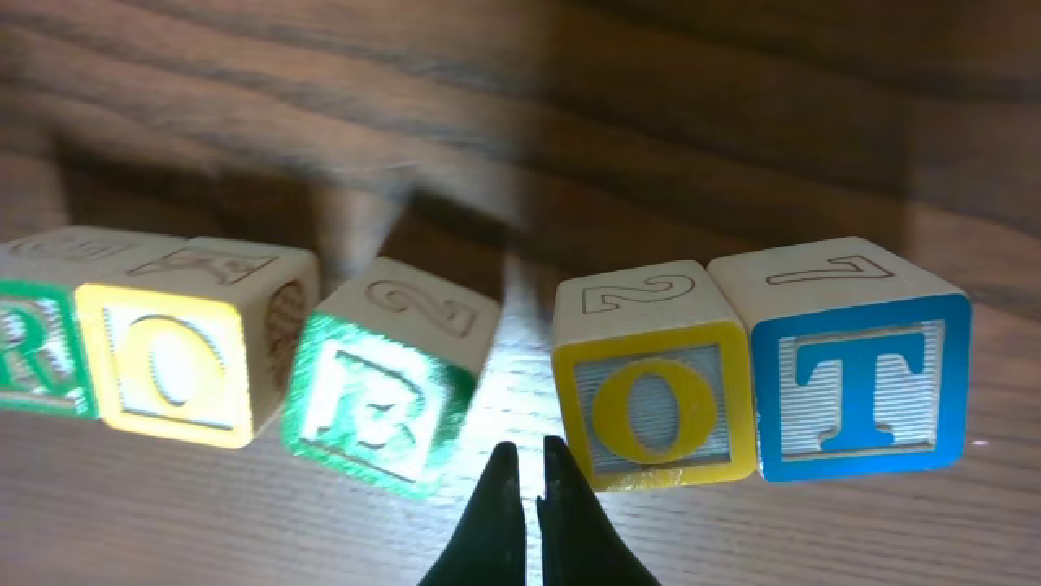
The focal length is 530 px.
Work out how long the yellow-faced block at (653, 375) is.
[A] 7.1 cm
[B] 2.3 cm
[C] 12.6 cm
[D] 4.0 cm
Answer:
[D]
Do you know how wide the yellow-faced block at (653, 375) is?
[A] 2.9 cm
[B] 1.0 cm
[C] 1.7 cm
Answer:
[A]
Not the length, the width: how wide is the green-lettered cube at (396, 342)?
[A] 3.0 cm
[B] 1.4 cm
Answer:
[A]
